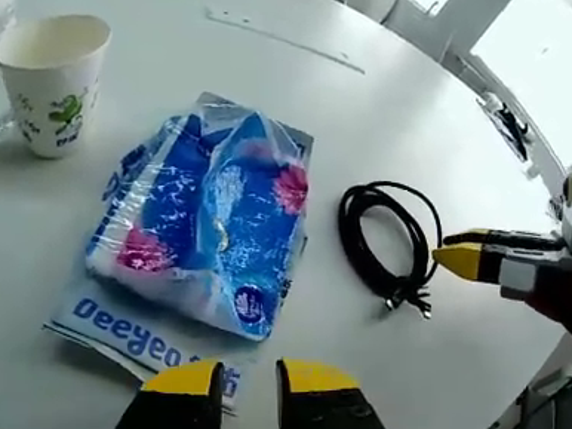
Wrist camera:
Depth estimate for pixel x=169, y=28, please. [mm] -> The depth is 320 mm.
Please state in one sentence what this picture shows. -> The picture shows robotic grippers with yellow tips around a white table on which several everyday items have been placed.
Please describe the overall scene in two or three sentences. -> A white table holds a paper cup, a blue plastic-wrapped package with pink flowers resting on printed packaging, and a coiled black cable. Yellow-tipped black gripper fingers are visible at the bottom edge, and another yellow-and-black gripper reaches in from the right. A bright background is partly visible beyond the curved edge of the table.
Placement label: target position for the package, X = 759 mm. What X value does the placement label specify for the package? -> 759 mm
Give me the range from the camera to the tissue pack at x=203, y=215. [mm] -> Close to 156 mm.
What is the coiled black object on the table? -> A cable
